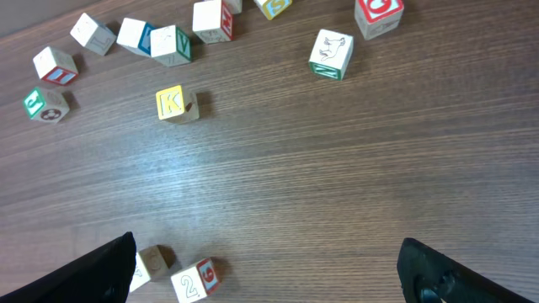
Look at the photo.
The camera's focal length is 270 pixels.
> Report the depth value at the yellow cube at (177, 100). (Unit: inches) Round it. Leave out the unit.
11
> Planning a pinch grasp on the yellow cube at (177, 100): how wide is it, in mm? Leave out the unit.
38
